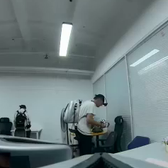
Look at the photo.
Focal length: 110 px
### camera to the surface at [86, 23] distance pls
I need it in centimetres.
290.3

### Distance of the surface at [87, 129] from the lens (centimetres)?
176.4

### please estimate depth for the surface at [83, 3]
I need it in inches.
91.1

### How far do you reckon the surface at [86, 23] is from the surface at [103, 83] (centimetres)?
180.6

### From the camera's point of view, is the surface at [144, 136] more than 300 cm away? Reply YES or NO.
NO

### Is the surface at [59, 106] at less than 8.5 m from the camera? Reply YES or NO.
YES

